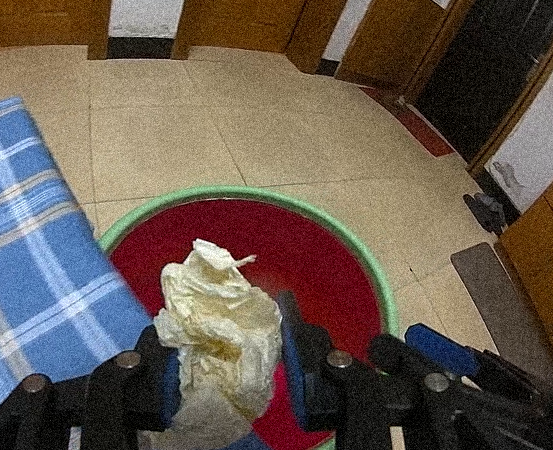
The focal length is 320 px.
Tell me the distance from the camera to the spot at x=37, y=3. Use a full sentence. The depth of the spot at x=37, y=3 is 1038 mm.
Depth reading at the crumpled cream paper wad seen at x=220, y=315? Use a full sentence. The estimated depth of the crumpled cream paper wad seen at x=220, y=315 from the camera is 91 mm.
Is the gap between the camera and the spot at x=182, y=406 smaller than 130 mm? yes
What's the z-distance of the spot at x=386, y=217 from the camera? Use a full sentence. From the look of it, the spot at x=386, y=217 is 1270 mm from the camera.
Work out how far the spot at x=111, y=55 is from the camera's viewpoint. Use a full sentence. The range from the camera to the spot at x=111, y=55 is 1318 mm.
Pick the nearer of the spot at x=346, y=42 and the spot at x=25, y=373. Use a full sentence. Out of the spot at x=346, y=42 and the spot at x=25, y=373, closest to the camera is the spot at x=25, y=373.
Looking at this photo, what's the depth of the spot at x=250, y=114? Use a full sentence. The estimated depth of the spot at x=250, y=114 from the camera is 1403 mm.
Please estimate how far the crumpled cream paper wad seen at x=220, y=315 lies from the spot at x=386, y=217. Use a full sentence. Taking depth into account, the crumpled cream paper wad seen at x=220, y=315 and the spot at x=386, y=217 are 1269 mm apart.
